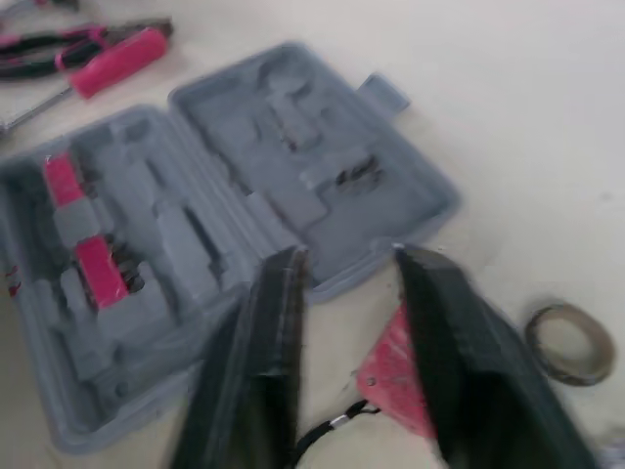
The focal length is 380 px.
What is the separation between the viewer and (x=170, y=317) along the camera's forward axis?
0.690 ft

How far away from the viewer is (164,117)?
0.923 ft

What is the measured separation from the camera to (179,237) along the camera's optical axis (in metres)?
0.238

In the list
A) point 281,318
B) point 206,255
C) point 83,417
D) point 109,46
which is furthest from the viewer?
point 109,46

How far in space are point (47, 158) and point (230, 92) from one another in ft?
0.454

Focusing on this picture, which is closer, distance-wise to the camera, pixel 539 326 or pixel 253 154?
pixel 539 326

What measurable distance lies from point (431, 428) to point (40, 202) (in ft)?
0.902

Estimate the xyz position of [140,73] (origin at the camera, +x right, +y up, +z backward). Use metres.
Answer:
(-0.157, 0.146, -0.347)

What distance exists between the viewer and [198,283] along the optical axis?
0.732 feet

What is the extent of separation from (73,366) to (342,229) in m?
0.165

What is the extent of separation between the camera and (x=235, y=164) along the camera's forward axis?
0.878 feet

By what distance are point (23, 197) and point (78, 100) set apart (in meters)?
0.123

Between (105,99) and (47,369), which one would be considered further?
(105,99)

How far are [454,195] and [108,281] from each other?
0.716ft

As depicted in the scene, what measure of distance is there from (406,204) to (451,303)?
0.627 ft

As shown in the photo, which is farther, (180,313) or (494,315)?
(180,313)

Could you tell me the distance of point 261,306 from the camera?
0.068 metres

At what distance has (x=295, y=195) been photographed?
0.823 ft

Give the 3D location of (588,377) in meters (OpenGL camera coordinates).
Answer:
(0.143, -0.074, -0.196)

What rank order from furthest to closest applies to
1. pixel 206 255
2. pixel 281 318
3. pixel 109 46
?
1. pixel 109 46
2. pixel 206 255
3. pixel 281 318

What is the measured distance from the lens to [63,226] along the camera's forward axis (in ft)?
0.780

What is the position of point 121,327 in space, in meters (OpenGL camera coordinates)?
(-0.102, -0.050, -0.204)

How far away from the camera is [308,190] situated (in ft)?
0.827
